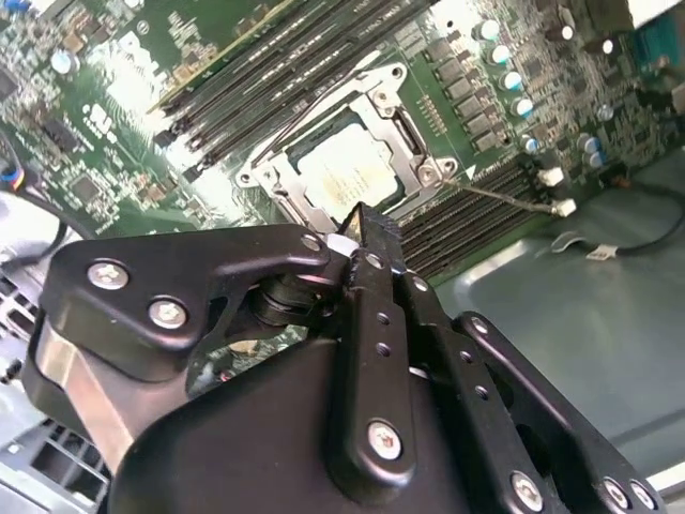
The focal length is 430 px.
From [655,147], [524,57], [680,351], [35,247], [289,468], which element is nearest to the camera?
[289,468]

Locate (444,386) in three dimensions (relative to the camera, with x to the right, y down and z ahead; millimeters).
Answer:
(22, 28, 89)

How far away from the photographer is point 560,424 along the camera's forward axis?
0.10m

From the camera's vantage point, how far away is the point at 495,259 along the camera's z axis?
0.26 m

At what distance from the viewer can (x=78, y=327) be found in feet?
0.22

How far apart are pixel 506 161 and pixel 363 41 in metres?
0.10

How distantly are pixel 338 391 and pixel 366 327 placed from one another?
1.8 cm

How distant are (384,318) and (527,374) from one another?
0.04 metres

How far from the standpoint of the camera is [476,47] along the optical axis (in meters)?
0.21

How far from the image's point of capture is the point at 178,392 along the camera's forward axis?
0.234ft

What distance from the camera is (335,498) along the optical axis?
6.0 cm

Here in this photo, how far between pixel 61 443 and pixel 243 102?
0.693 feet

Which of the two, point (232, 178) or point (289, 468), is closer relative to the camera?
point (289, 468)

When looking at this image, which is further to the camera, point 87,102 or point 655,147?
point 655,147

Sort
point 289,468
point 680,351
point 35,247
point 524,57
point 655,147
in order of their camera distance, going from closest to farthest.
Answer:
point 289,468
point 680,351
point 524,57
point 655,147
point 35,247

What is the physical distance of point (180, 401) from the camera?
70 millimetres

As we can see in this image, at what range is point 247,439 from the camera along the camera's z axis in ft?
0.20

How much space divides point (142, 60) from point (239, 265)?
16.2cm

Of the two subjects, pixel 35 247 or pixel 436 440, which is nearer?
pixel 436 440

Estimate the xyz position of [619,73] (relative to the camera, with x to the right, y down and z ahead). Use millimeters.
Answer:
(142, -92, 214)

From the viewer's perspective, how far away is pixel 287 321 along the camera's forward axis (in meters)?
0.11

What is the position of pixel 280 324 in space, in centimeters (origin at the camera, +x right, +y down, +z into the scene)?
(-1.6, 1.9, 11.3)

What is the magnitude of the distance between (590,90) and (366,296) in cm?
19.3
